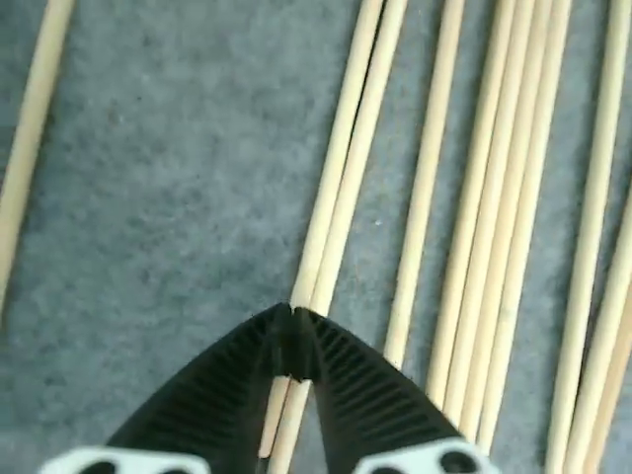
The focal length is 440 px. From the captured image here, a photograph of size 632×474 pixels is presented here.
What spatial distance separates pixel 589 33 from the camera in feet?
0.519

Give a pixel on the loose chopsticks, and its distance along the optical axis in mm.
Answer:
[337, 177], 145 mm

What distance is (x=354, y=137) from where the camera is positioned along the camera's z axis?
14.6cm

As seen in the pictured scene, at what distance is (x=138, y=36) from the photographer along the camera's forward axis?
5.62 inches

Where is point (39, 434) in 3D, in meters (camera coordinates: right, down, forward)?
(-0.087, 0.059, 0.133)

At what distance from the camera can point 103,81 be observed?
14.2 cm

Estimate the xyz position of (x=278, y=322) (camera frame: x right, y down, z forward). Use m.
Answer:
(-0.013, 0.023, 0.118)

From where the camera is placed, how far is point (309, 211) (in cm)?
14.6

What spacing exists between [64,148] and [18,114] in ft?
0.051

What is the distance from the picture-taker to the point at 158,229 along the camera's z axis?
5.56 inches

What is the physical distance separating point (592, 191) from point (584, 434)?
0.266 ft

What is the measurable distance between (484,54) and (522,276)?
7.7 cm

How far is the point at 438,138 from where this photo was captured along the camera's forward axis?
14.9cm

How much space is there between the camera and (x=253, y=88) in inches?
5.75

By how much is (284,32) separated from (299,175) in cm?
4.7
